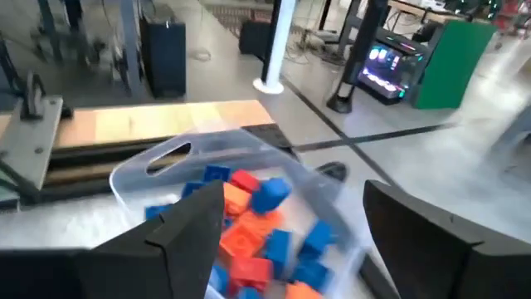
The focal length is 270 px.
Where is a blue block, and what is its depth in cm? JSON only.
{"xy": [274, 191], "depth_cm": 25.9}
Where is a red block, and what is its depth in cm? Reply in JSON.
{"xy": [251, 269], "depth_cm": 21.1}
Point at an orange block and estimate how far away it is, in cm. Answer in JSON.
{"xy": [236, 196], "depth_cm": 26.7}
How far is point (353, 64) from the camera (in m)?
2.16
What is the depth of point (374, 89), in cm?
266.6
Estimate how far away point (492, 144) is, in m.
2.29
